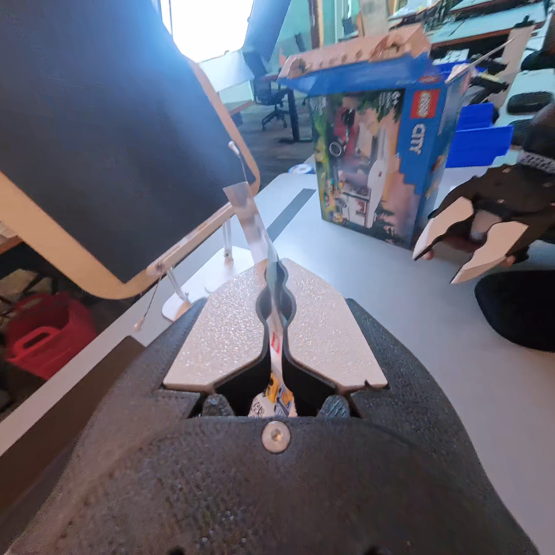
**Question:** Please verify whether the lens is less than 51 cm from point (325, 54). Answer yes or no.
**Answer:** Yes.

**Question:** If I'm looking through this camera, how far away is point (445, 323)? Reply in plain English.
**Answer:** I'd estimate 34.6 cm.

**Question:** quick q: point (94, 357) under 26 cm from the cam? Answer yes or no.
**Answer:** No.

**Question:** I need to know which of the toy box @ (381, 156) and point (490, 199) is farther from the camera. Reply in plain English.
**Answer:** The farther one is the toy box @ (381, 156).

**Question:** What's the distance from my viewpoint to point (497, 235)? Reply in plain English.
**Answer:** It's 26.3 cm away.

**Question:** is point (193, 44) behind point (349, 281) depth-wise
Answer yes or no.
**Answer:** Yes.

